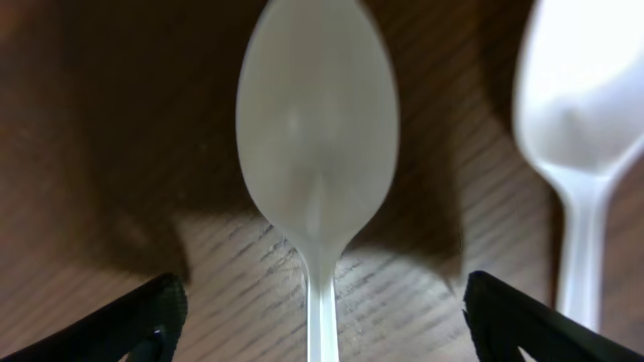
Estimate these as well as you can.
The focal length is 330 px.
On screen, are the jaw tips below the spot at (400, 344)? No.
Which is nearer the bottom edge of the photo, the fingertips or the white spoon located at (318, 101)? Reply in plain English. The fingertips are closer to the bottom edge than the white spoon located at (318, 101).
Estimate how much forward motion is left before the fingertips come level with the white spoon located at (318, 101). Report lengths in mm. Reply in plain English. Looking down the gripper's axis, the fingertips are behind the white spoon located at (318, 101) by 6 mm.
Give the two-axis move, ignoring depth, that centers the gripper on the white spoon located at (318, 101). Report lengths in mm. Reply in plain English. The sideways and vertical offset from the gripper's axis to the white spoon located at (318, 101) is 0 mm to the right and 56 mm up.
